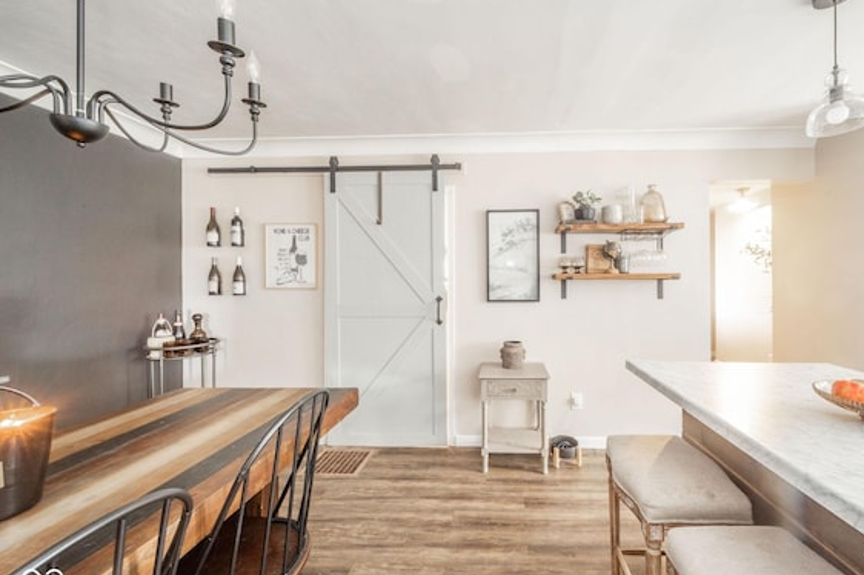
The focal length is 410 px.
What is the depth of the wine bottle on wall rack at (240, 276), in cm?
331.1
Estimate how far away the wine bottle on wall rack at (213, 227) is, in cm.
329.1
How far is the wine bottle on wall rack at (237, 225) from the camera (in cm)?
330.3
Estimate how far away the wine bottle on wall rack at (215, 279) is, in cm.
332.1
